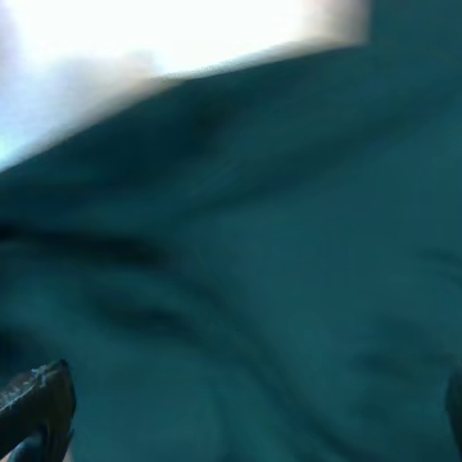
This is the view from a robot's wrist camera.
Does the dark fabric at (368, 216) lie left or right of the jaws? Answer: right
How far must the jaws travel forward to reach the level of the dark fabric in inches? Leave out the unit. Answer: 4.8
